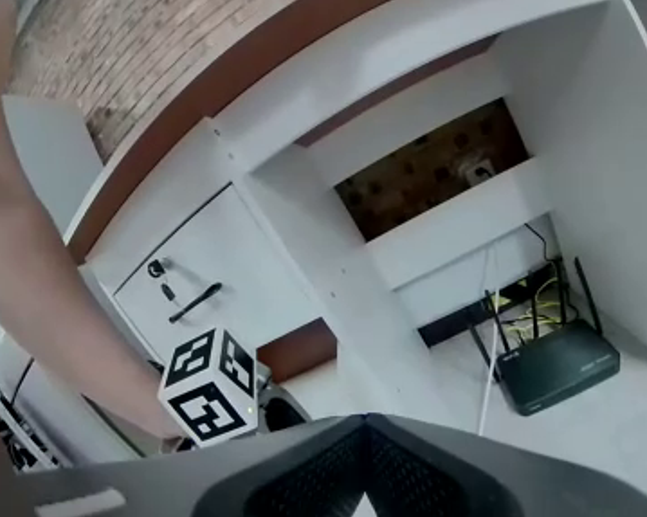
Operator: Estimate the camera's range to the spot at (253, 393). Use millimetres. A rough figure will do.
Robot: About 235 mm.
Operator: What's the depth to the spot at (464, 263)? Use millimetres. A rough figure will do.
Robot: About 740 mm.
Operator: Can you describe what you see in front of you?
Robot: I see white furniture with an open compartment holding a black router with several antennas and some cables. To the left is a closed white drawer or door with a dark handle and a key in its lock, and near it a person's arm reaches down by a white cube with black square markers. Part of a brown patterned floor shows at the upper left, and my gripper is at the bottom edge.
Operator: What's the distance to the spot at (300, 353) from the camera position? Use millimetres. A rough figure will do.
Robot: About 502 mm.
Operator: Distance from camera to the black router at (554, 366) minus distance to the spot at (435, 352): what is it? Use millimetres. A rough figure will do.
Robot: About -357 mm.
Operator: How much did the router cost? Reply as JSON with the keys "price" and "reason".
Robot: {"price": null, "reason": "The photo does not show what the router cost, so I can't tell."}
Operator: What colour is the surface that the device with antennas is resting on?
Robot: It is resting on a white surface.
